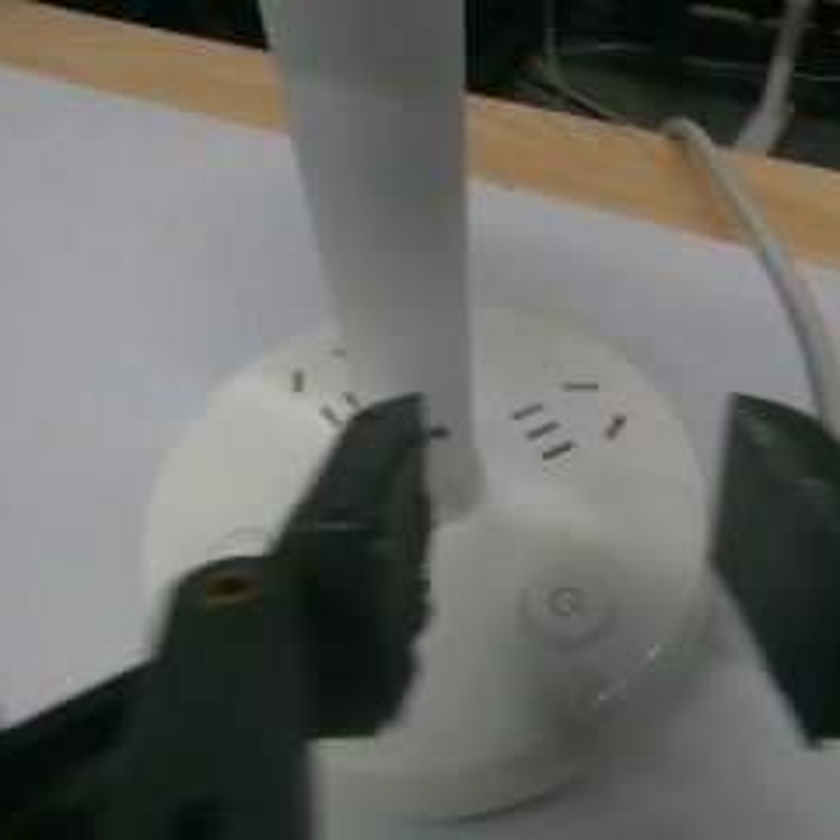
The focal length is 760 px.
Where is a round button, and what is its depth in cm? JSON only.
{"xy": [565, 600], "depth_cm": 13.8}
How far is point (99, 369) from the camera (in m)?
0.220
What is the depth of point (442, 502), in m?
0.146
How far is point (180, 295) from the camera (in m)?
0.242
